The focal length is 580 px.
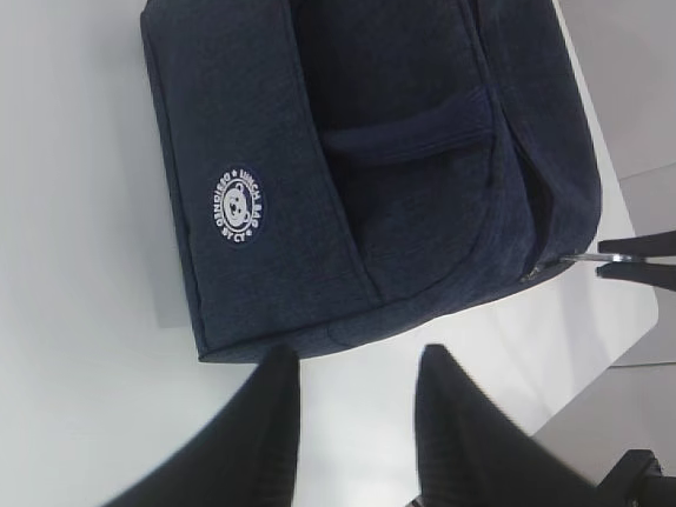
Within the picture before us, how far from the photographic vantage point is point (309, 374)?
0.28 metres

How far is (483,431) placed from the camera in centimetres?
8.4

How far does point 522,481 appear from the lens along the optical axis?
0.07 metres

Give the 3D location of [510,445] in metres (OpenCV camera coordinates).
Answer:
(0.024, 0.026, 0.080)

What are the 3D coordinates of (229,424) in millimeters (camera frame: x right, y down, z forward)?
(-16, 25, 87)

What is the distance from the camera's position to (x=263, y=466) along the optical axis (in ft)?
0.26

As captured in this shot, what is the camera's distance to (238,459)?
78 mm

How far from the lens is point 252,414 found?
0.293 feet

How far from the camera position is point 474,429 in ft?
0.28

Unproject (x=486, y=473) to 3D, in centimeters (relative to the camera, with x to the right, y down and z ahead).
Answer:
(1.9, 2.8, 7.4)

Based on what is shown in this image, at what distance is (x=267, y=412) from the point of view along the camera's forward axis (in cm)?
9.0

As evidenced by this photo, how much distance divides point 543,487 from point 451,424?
19 millimetres

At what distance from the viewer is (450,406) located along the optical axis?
0.09m
